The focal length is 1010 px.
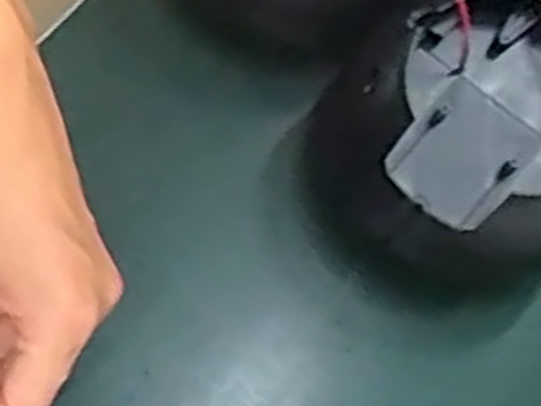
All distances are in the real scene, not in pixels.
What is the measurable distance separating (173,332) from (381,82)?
148mm

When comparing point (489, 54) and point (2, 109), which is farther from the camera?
point (489, 54)

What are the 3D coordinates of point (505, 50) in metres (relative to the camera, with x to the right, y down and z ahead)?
(0.104, -0.068, 0.468)

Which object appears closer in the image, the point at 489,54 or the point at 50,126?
the point at 50,126

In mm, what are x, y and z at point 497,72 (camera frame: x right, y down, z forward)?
(99, -57, 464)

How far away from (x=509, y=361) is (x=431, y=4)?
0.553 ft

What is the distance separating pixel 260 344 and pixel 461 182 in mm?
118

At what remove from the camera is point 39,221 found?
318 mm

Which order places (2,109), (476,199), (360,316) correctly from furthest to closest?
1. (360,316)
2. (476,199)
3. (2,109)

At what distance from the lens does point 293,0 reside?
0.48m

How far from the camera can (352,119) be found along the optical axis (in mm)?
452

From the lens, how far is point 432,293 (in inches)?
18.50

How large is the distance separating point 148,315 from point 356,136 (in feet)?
0.42

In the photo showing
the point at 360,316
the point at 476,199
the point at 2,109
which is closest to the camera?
the point at 2,109

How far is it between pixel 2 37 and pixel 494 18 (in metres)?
0.23

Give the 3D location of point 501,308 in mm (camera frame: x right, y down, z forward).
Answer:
(103, 48, 471)

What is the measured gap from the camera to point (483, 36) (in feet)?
1.50

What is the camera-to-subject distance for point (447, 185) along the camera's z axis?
16.91 inches

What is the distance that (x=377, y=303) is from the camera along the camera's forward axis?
475 millimetres

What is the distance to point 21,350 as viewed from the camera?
12.80 inches

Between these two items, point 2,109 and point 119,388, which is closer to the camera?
point 2,109

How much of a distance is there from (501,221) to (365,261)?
71 millimetres

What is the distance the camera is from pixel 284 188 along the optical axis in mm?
482
